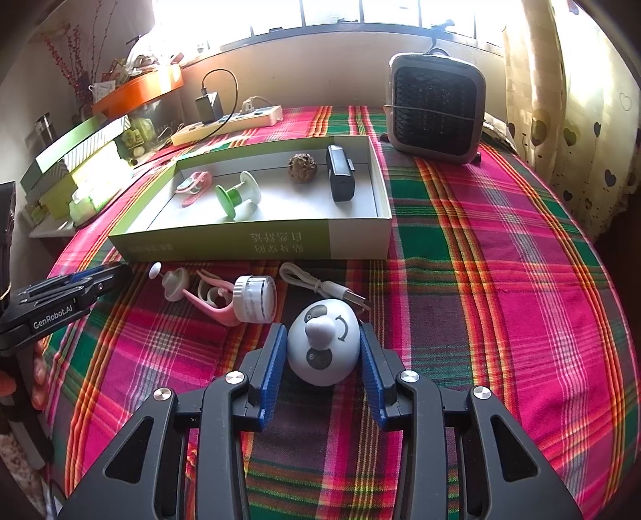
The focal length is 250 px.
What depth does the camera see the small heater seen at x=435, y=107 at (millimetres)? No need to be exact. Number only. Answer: 203
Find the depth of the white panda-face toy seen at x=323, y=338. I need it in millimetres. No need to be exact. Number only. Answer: 106
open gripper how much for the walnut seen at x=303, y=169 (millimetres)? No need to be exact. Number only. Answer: 27
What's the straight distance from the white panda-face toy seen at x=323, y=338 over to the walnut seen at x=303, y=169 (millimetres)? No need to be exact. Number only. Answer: 169
